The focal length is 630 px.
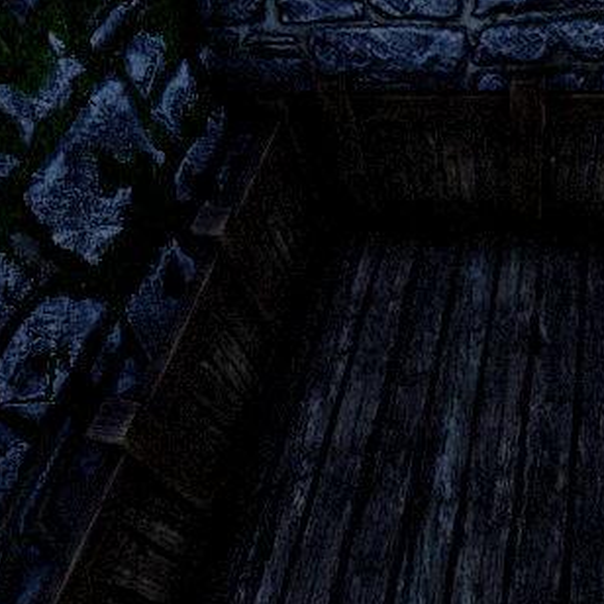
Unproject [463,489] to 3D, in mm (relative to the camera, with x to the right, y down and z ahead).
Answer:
(808, 920, 2988)

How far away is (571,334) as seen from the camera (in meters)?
3.28

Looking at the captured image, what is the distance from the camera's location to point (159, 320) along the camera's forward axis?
3.19 metres

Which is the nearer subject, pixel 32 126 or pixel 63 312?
pixel 32 126

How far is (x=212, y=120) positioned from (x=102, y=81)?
844mm

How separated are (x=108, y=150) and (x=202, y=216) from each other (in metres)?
0.48

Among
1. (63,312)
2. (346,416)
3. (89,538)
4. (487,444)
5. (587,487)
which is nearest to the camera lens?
(89,538)

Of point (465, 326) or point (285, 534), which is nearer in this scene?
point (285, 534)

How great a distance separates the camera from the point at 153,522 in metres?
2.75

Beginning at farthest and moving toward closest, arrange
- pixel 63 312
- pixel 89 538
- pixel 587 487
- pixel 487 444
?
pixel 487 444 > pixel 587 487 > pixel 63 312 > pixel 89 538

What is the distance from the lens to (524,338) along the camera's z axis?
3.35m

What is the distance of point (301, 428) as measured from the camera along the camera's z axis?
11.3ft

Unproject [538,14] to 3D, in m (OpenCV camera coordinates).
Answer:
(1.07, -1.28, 2.70)

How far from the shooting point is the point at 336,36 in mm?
3140

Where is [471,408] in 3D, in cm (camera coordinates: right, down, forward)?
(91, 56, 320)

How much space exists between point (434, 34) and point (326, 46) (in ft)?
1.84

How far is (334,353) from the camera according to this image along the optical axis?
365 cm

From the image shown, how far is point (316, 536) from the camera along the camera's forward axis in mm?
3057

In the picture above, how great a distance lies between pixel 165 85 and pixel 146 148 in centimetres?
34

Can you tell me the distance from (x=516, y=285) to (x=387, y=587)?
1817 mm

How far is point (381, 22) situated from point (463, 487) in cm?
229

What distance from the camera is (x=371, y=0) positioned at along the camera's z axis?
292 cm
